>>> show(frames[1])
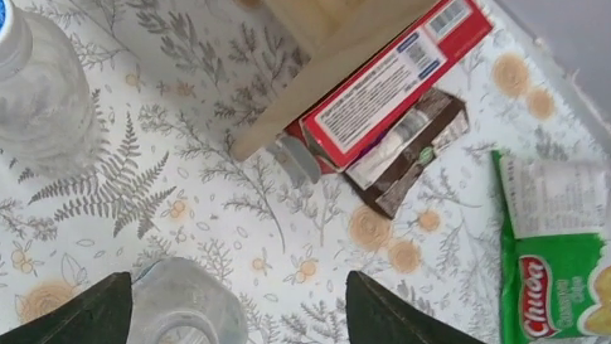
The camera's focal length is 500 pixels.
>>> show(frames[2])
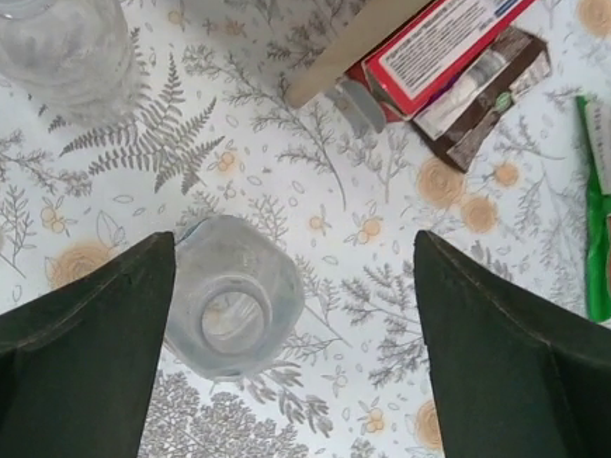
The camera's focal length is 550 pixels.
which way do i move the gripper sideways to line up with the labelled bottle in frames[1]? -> left
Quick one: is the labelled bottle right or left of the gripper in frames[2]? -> left
